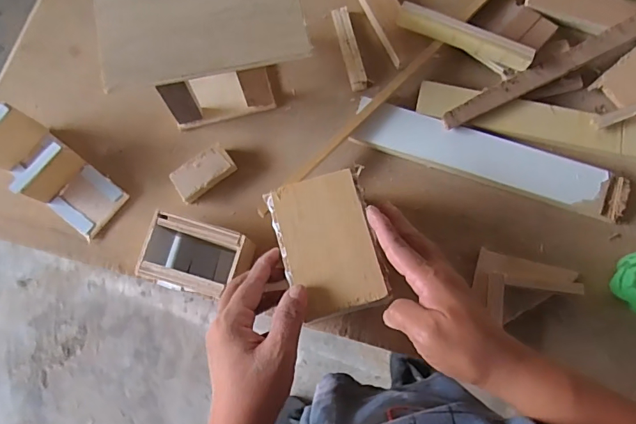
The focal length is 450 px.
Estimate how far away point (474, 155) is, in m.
0.442
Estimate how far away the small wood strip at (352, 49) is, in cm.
48.7
